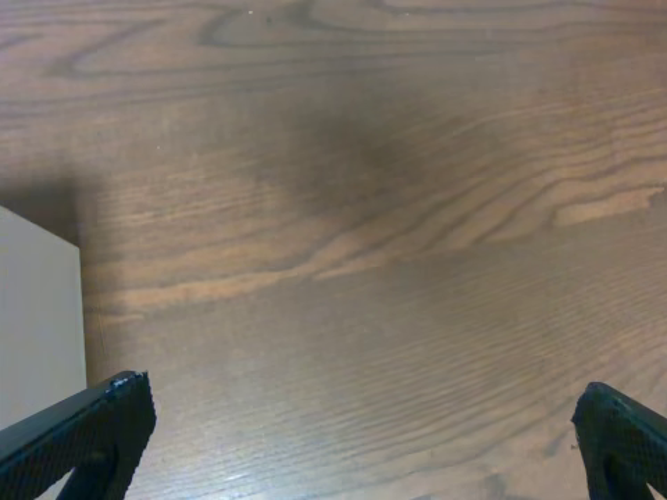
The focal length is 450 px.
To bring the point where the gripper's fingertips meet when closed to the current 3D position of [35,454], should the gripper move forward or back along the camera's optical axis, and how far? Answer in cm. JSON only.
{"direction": "back", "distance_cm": 2.7}

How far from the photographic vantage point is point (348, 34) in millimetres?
450

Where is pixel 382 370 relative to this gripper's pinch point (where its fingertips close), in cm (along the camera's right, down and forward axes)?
(3.5, 6.2, 26.6)

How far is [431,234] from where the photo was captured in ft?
1.290

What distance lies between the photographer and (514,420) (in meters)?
0.351

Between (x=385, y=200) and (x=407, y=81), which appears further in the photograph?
(x=407, y=81)

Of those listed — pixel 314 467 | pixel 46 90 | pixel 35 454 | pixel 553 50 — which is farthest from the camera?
pixel 553 50

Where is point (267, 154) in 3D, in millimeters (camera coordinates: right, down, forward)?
(-59, -86, 411)

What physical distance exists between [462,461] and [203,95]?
0.388 m

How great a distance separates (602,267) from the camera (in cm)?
38.8

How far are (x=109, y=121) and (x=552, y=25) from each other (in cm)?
45.3

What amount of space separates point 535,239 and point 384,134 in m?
0.169

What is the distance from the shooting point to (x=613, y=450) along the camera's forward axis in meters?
0.080

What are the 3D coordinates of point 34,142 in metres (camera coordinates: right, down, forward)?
(-0.263, -0.095, 0.409)

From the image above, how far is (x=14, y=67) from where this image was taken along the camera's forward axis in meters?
0.429

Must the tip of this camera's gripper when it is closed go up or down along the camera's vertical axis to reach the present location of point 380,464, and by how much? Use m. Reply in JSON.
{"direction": "down", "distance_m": 0.129}

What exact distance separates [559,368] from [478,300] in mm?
86

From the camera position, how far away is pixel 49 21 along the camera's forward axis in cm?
44.4

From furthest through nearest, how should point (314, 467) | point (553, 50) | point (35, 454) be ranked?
point (553, 50)
point (314, 467)
point (35, 454)

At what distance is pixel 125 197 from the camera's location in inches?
15.63

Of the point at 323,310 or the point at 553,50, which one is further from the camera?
the point at 553,50

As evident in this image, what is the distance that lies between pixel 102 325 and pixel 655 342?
46.1cm

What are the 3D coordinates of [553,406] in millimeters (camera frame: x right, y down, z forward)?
(179, 127, 355)

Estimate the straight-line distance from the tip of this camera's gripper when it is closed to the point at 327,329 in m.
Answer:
0.276

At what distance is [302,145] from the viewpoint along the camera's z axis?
41.4cm

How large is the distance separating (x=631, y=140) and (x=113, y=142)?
490 millimetres
